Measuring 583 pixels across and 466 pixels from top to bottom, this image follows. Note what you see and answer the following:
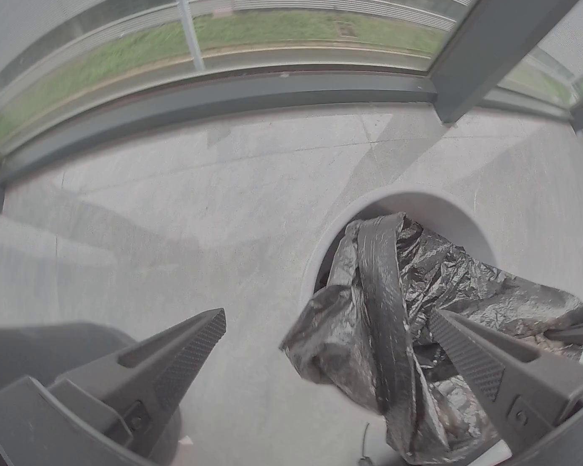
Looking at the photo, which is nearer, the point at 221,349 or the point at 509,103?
the point at 221,349

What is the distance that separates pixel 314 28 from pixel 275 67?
0.128 metres

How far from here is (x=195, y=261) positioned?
0.402 m

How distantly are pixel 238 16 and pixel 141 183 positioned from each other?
40.0cm

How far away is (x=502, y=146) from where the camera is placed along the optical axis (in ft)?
1.605

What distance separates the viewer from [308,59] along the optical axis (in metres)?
0.428

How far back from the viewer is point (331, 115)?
47.1 centimetres

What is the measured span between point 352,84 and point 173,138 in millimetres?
441

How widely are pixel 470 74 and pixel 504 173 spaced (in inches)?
13.55

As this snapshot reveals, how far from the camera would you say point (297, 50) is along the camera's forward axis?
39.7cm

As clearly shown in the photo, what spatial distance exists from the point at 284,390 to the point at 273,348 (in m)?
0.087

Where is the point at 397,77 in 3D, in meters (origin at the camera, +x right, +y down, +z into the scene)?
(0.277, -0.422, 0.455)

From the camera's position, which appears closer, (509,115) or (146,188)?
(146,188)

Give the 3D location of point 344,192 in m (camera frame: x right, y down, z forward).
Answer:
(0.110, -0.083, 0.438)

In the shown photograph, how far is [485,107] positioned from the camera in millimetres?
516

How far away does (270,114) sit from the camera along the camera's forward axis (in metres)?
0.464

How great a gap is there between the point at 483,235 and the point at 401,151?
354 mm

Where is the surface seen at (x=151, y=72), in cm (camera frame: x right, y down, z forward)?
(-32.9, -34.3, 37.2)

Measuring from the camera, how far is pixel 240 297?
395 mm

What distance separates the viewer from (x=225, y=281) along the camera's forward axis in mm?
399

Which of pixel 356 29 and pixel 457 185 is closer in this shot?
pixel 356 29
